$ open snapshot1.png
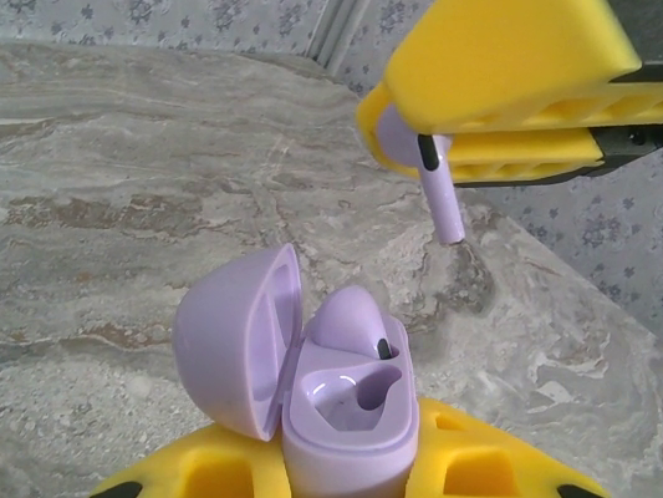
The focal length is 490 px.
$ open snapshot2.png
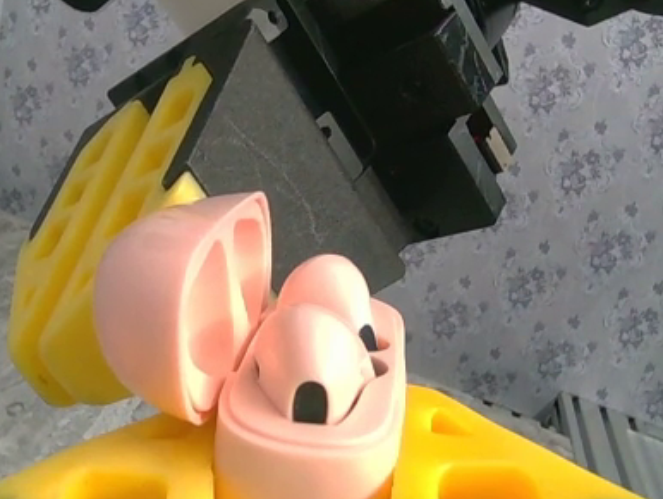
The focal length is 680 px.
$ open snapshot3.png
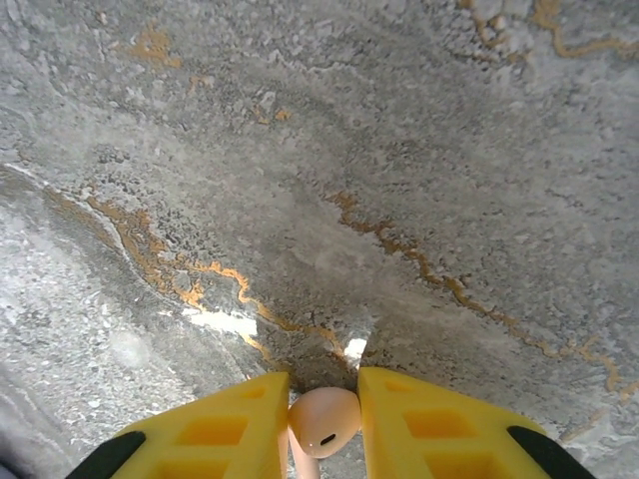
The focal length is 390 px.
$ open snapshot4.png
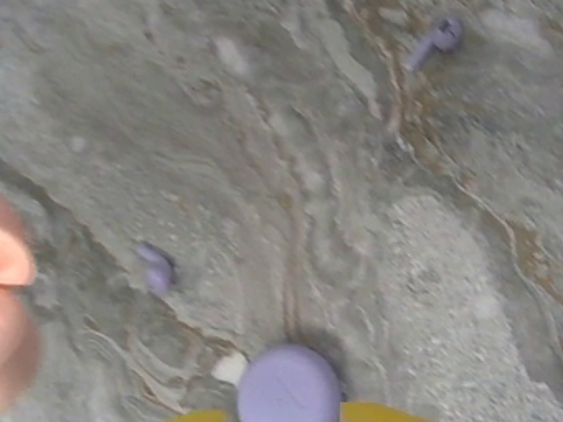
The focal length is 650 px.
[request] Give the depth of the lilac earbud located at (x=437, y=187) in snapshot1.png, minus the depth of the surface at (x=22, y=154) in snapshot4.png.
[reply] -32.4cm
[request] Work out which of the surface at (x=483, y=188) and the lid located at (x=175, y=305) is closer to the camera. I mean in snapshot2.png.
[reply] The lid located at (x=175, y=305)
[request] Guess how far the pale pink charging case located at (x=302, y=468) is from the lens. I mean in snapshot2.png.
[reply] 6.7cm
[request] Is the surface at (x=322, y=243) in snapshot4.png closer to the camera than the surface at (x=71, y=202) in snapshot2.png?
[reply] No
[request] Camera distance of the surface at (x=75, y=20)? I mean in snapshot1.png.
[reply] 47.2cm
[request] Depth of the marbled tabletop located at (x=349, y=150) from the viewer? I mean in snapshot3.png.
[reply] 7.4cm
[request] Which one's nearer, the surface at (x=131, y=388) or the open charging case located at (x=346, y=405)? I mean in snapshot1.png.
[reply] The open charging case located at (x=346, y=405)
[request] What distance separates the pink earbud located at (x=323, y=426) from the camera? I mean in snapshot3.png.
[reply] 8.5cm
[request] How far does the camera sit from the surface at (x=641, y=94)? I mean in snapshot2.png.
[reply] 61.5cm
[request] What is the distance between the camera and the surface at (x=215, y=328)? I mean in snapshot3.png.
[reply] 9.5cm
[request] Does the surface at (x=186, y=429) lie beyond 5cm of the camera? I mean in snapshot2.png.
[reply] Yes
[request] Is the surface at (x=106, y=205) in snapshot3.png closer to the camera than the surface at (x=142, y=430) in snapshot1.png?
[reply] Yes
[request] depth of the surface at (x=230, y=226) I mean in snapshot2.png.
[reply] 8.0cm
